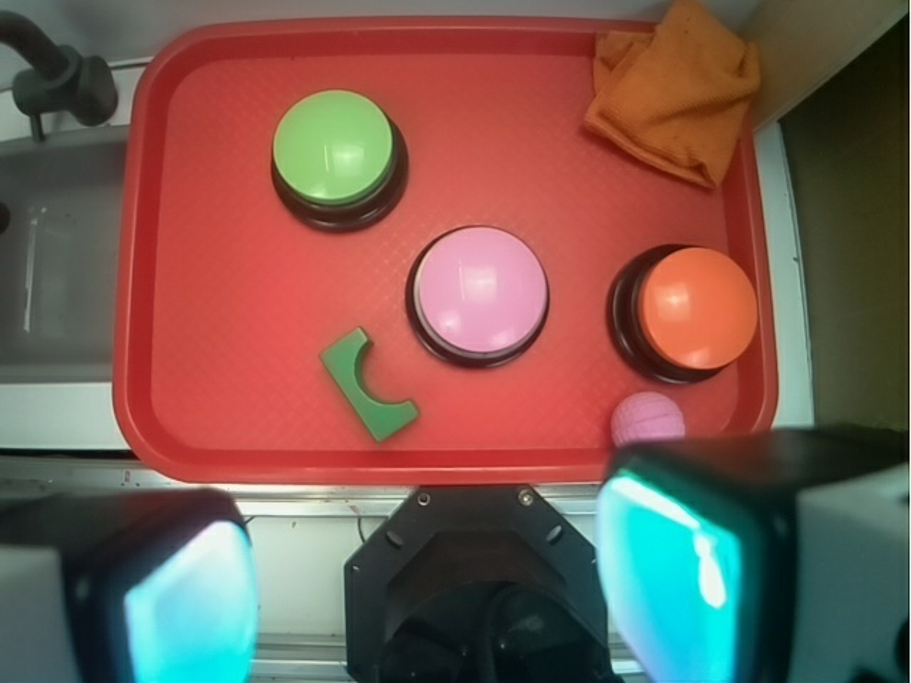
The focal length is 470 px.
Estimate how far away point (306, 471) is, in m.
0.272
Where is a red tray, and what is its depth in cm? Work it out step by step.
Position in the image: (187, 411)
Edges: (120, 251), (765, 251)
Span in pixels = 765 − 120 = 645 px
True span ≈ 40.2 cm
Depth = focal length × true span / span in pixels = 470 × 40.2 / 645 = 29.3 cm
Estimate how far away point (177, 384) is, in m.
0.286
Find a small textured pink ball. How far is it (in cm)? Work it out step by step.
Position in the image: (649, 420)
Edges: (611, 422), (683, 411)
Span in pixels = √((683 − 611)² + (422 − 411)²) = 73 px
True span ≈ 4.3 cm
Depth = focal length × true span / span in pixels = 470 × 4.3 / 73 = 27.7 cm
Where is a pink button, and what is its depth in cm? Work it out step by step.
Position in the image: (481, 293)
Edges: (478, 226), (478, 366)
Span in pixels = 366 − 226 = 140 px
True span ≈ 7.9 cm
Depth = focal length × true span / span in pixels = 470 × 7.9 / 140 = 26.5 cm
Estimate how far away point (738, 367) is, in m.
0.293
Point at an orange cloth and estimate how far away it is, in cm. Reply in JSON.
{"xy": [678, 88], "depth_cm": 27.5}
